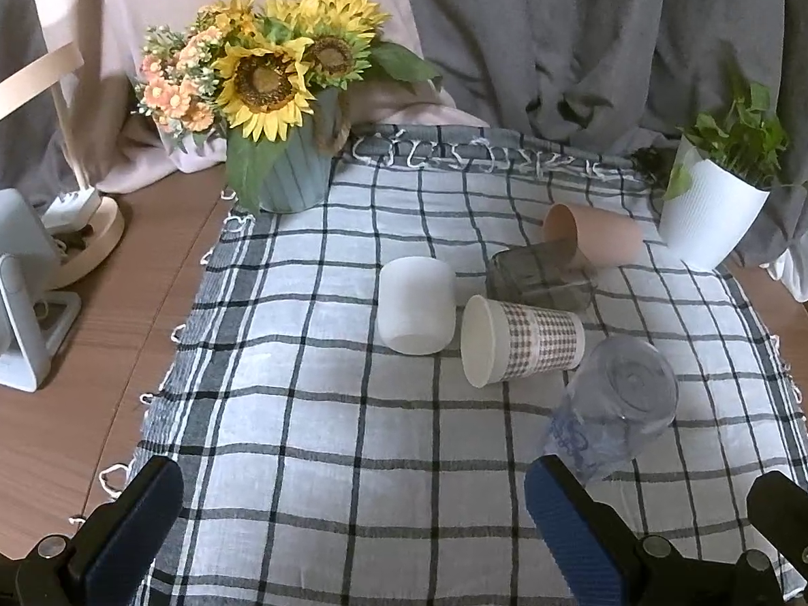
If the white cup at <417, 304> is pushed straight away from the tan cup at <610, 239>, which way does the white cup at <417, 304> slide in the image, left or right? Left
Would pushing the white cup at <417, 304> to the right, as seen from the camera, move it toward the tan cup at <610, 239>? Yes
